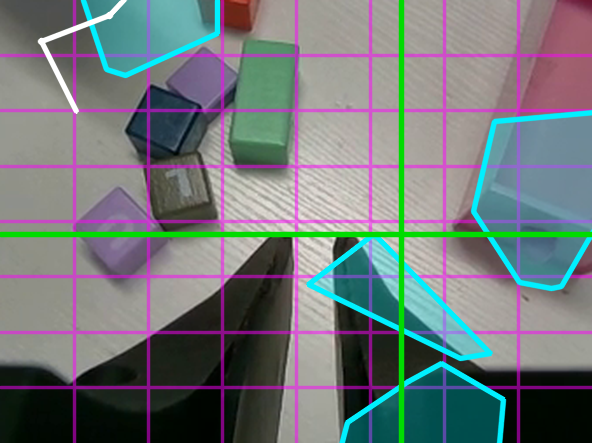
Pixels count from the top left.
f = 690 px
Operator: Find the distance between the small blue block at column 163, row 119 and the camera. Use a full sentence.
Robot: Measured from the camera, the small blue block at column 163, row 119 is 0.348 metres away.
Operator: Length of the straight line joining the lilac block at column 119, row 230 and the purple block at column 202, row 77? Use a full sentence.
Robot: As the crow flies, the lilac block at column 119, row 230 to the purple block at column 202, row 77 is 0.094 metres.
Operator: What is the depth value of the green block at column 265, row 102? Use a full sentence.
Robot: From where the picture was taken, the green block at column 265, row 102 is about 0.348 metres away.
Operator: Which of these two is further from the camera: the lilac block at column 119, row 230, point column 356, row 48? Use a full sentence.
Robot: Of the pair the lilac block at column 119, row 230 and point column 356, row 48, the one farther out is point column 356, row 48.
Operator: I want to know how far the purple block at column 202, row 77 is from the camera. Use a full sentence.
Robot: The estimated depth of the purple block at column 202, row 77 from the camera is 0.367 metres.
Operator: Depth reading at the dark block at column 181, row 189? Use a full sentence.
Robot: Measured from the camera, the dark block at column 181, row 189 is 0.338 metres away.
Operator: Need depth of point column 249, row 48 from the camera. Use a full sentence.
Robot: From where the picture was taken, point column 249, row 48 is about 0.356 metres away.
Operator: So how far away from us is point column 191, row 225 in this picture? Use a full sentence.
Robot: Seen from the camera, point column 191, row 225 lies at a depth of 0.358 metres.
